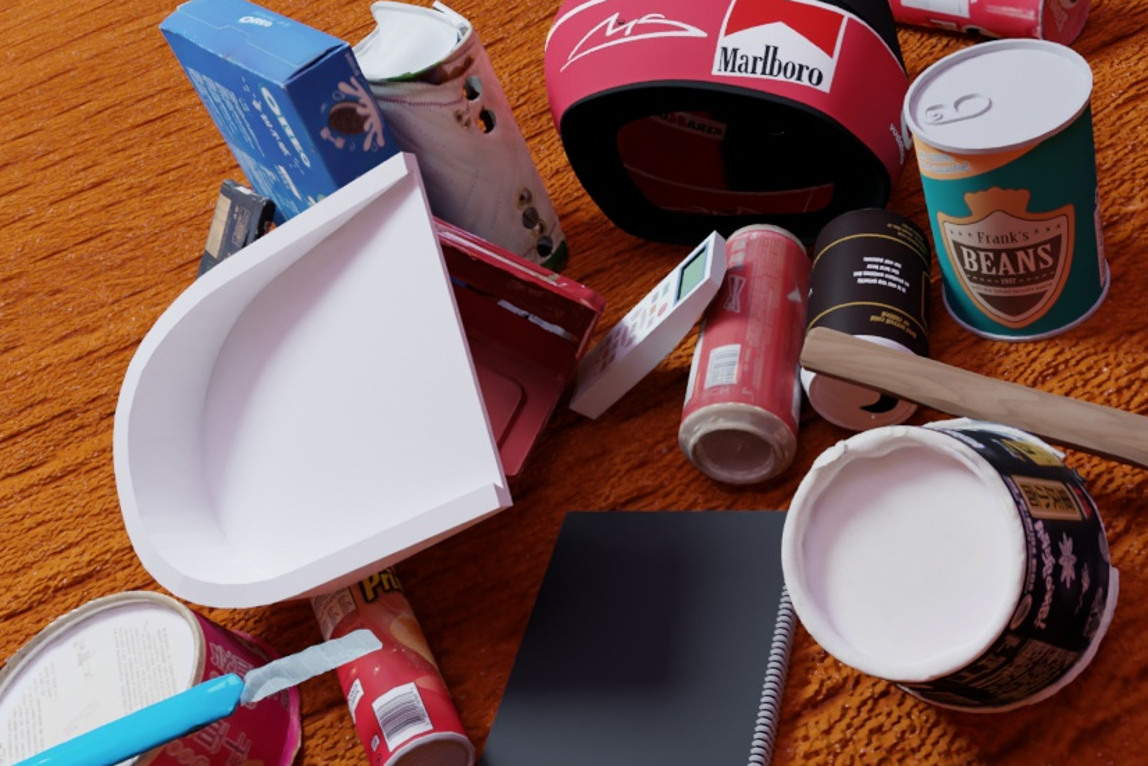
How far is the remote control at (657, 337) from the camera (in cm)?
78.8
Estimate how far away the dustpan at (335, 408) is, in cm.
69.1
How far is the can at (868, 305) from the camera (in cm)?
75.4
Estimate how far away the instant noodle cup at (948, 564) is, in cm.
56.4
